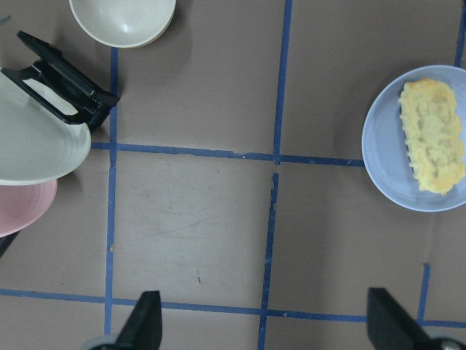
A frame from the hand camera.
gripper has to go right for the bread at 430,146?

yes

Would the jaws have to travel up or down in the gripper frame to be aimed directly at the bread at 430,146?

up

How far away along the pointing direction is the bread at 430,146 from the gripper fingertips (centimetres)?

about 28.9 cm

